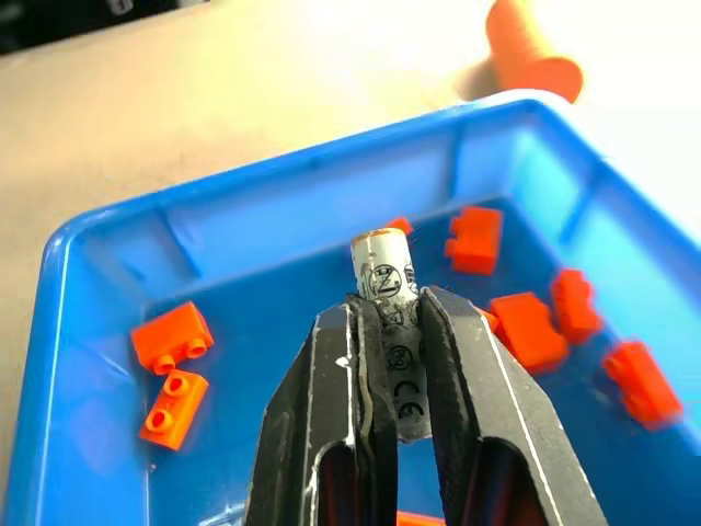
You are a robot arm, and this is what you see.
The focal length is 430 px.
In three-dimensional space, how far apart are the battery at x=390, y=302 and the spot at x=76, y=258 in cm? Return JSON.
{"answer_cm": 14.9}

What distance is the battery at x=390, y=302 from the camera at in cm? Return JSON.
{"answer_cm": 9.8}

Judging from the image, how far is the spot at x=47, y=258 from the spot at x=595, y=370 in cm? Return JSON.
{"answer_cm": 23.1}

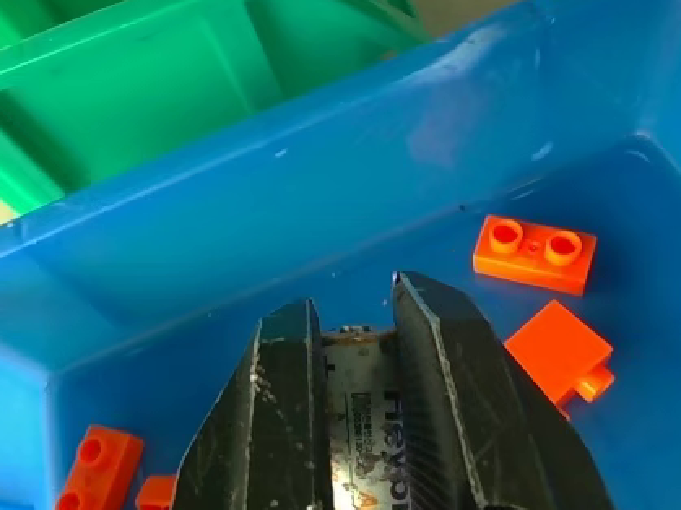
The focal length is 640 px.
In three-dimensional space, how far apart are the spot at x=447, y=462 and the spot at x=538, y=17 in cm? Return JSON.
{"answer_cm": 12.8}

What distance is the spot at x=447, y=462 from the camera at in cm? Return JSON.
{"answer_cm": 6.2}

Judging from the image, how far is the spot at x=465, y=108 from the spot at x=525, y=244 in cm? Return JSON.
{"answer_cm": 4.1}

